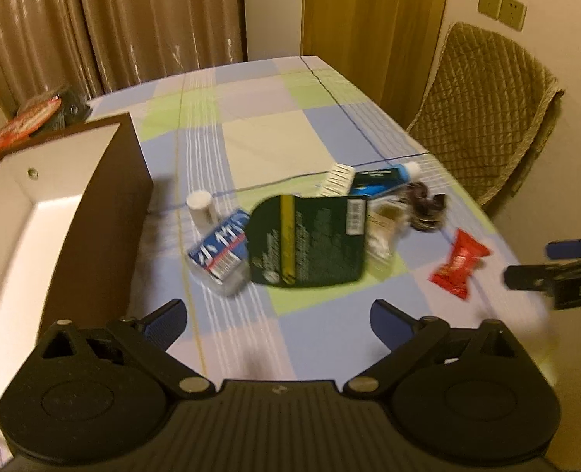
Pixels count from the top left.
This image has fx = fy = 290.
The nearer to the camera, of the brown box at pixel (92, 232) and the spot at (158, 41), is the brown box at pixel (92, 232).
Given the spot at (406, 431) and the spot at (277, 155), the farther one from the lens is the spot at (277, 155).
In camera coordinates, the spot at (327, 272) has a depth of 26cm.
